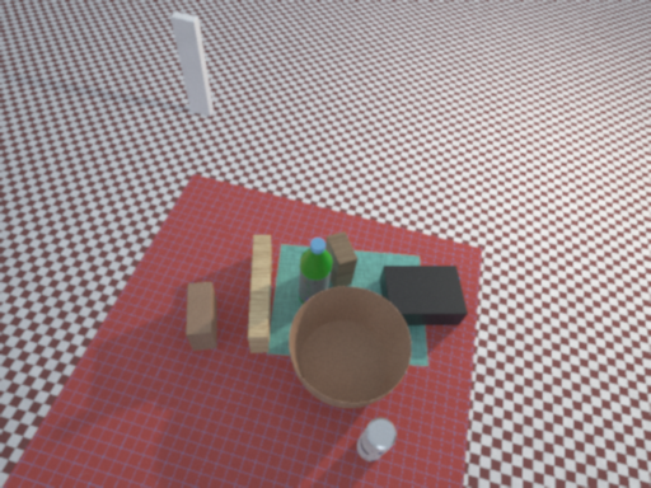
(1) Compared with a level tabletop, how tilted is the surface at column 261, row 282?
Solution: 0 deg
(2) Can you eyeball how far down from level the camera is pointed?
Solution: 55 deg
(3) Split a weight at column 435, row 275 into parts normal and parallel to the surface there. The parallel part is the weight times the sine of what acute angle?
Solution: 0 deg
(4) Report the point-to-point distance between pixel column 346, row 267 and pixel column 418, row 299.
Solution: 0.181 m
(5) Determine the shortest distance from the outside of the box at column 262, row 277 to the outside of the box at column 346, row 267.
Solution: 0.130 m
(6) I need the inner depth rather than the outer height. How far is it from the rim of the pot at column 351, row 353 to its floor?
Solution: 0.118 m
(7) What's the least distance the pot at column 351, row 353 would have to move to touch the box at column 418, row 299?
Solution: 0.014 m
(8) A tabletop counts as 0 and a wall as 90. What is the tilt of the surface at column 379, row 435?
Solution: 0 deg
